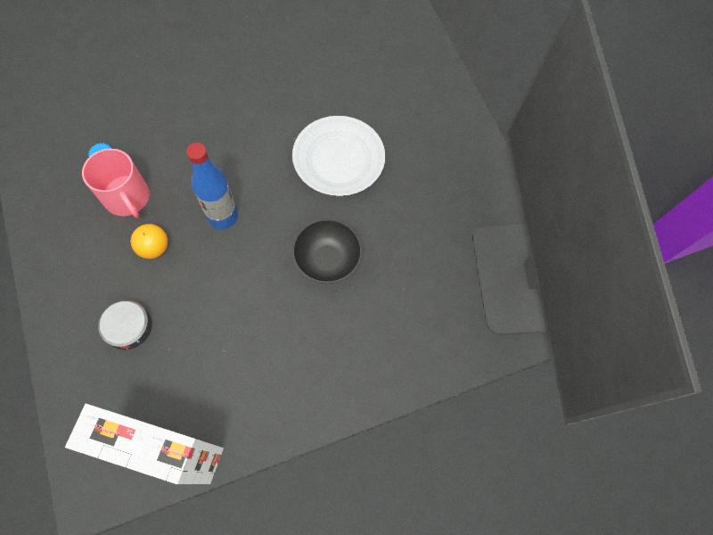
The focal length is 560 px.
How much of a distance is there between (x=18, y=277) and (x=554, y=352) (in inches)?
38.41

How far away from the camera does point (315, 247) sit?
3.545ft

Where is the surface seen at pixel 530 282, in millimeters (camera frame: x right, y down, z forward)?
(328, 28, 1050)

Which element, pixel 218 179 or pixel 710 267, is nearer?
pixel 218 179

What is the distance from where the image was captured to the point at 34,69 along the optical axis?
1.209m

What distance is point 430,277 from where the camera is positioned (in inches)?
42.23

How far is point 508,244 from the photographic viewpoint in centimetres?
109.3

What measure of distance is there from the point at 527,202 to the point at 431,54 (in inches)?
18.25

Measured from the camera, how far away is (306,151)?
45.27 inches

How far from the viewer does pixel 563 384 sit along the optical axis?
90.6 cm

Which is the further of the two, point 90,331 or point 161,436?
point 90,331

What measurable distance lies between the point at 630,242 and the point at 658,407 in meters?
1.433

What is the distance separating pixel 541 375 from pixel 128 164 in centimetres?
144.6

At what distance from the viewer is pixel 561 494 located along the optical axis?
174.6 centimetres

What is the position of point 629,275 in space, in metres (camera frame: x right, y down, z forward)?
(0.340, 0.011, 0.695)

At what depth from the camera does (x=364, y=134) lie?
116.5 centimetres
